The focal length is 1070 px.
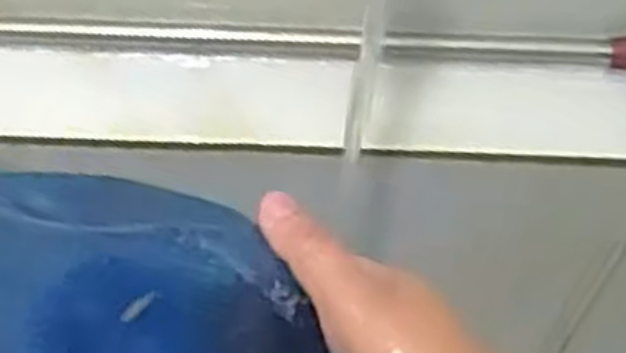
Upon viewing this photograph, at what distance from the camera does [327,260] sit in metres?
0.430

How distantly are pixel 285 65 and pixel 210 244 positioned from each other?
23.1 cm

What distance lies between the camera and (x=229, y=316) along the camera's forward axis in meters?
0.410

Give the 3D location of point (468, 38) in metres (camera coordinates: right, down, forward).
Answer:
(0.094, -0.084, 0.651)

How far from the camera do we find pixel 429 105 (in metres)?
0.652

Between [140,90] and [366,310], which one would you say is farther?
[140,90]

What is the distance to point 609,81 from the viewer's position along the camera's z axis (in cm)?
66.2

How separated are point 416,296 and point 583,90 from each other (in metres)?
0.281

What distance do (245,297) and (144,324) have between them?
0.053 m

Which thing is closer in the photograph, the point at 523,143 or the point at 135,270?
the point at 135,270

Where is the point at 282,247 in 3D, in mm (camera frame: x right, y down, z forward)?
(-12, 29, 435)

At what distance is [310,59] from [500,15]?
11.8cm

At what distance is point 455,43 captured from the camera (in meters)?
0.652

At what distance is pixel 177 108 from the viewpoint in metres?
0.638

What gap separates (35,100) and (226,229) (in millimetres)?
240

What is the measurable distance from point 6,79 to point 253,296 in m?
0.290

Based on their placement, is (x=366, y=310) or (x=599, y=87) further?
(x=599, y=87)

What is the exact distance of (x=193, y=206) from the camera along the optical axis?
46.1 centimetres

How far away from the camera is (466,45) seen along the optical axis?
653 mm

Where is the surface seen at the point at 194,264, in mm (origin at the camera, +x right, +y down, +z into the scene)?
(-46, 34, 412)

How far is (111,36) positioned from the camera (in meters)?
0.658
